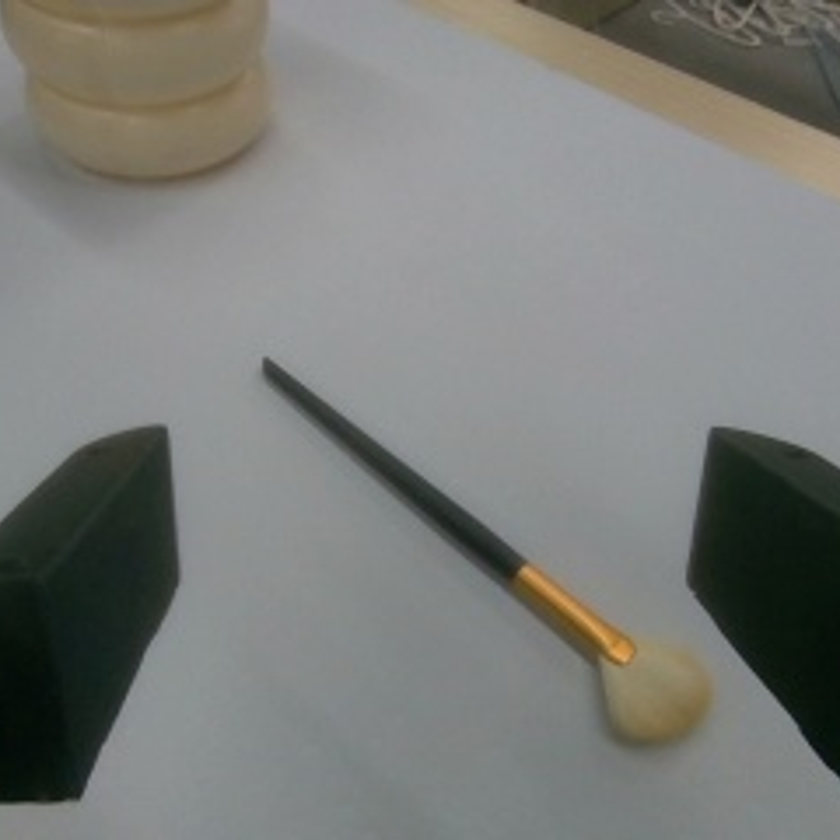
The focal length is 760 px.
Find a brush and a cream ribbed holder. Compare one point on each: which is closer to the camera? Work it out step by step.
Brush: at (652, 673), depth: about 18.9 cm
Cream ribbed holder: at (148, 82), depth: about 27.8 cm
Compare the depths: 18.9 < 27.8
Answer: brush
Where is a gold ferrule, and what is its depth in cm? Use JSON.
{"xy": [544, 596], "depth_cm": 20.2}
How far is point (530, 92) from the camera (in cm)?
37.9
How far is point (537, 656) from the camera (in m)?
0.197
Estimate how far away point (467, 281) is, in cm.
28.7
